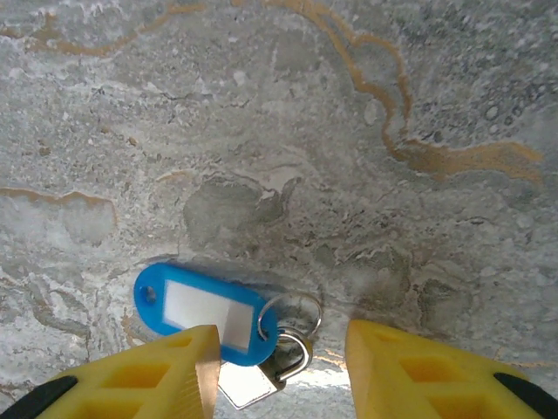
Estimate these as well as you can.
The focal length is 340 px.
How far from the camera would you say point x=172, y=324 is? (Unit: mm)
roughly 104 mm
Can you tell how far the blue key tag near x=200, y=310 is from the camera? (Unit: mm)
roughly 101 mm
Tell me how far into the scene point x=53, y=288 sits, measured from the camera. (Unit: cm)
roughly 12.0 cm
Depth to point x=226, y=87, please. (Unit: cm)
roughly 8.5 cm
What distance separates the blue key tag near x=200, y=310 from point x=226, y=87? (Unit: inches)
roughly 2.5 in
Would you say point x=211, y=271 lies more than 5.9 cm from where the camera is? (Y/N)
Y
